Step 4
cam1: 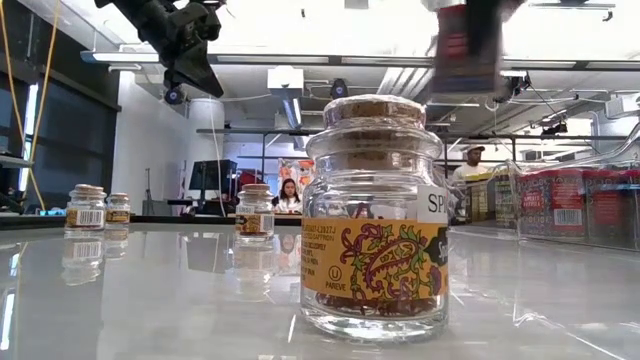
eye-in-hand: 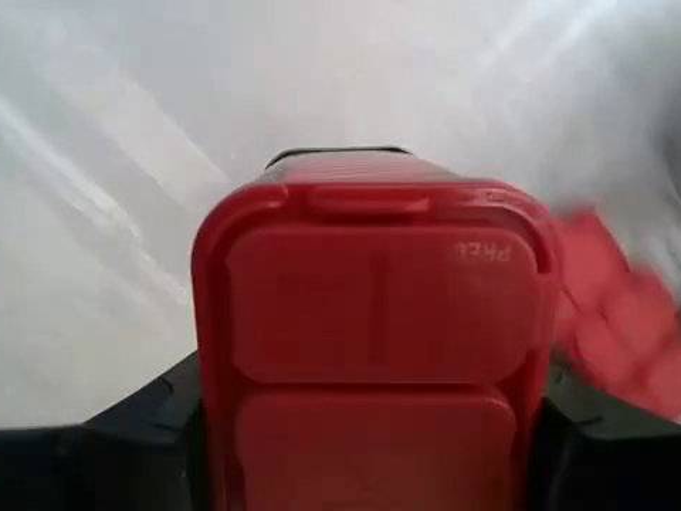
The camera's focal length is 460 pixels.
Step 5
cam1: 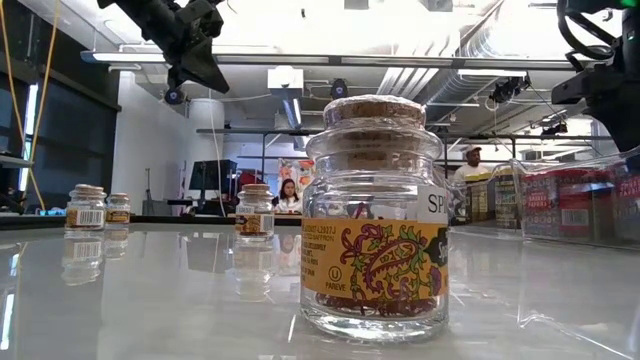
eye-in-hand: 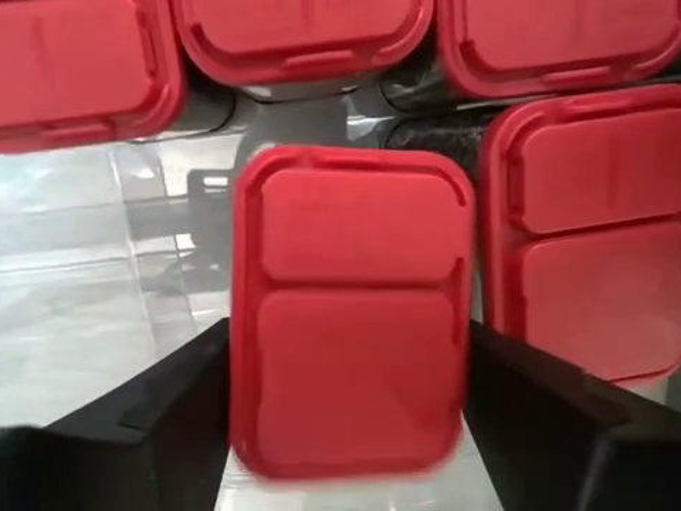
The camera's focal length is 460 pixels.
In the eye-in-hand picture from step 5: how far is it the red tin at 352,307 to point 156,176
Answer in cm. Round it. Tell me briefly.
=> About 12 centimeters apart.
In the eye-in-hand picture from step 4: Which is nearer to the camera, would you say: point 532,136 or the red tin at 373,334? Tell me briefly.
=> The red tin at 373,334.
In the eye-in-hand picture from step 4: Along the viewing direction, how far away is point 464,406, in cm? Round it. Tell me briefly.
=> Close to 6 centimeters.
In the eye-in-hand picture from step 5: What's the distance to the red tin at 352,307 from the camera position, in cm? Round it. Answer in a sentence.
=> It's roughly 9 centimeters from the lens.
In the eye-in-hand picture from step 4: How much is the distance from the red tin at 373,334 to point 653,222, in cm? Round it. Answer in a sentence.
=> They're about 37 centimeters apart.
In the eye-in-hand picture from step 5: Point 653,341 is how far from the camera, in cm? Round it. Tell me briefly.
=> Estimated at 11 centimeters.
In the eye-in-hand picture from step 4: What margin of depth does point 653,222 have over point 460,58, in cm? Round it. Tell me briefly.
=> Looks like 5 centimeters.
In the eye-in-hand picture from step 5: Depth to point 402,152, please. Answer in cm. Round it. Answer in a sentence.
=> I'd estimate 9 centimeters.
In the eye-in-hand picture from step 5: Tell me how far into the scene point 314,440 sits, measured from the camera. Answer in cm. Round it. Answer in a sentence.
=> I'd estimate 9 centimeters.
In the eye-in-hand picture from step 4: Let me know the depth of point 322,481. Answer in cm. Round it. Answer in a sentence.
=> Point 322,481 sits about 7 centimeters away.
